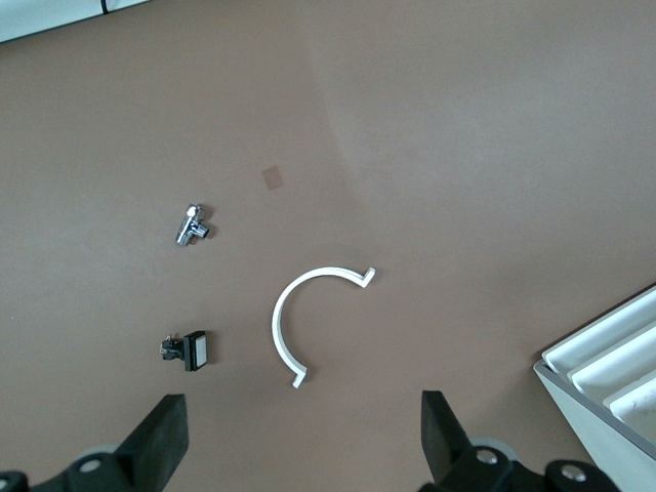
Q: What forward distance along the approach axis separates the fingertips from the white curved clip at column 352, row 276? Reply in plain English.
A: Along the gripper's pointing direction, the white curved clip at column 352, row 276 lies ahead of the fingertips by 38.1 cm.
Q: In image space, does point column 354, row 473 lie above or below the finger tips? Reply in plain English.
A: In the image, point column 354, row 473 is below the finger tips.
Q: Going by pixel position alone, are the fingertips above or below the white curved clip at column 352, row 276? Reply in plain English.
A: In the image, the fingertips are below the white curved clip at column 352, row 276.
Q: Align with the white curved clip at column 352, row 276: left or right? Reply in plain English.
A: Measured against the claw, the white curved clip at column 352, row 276 lies right.
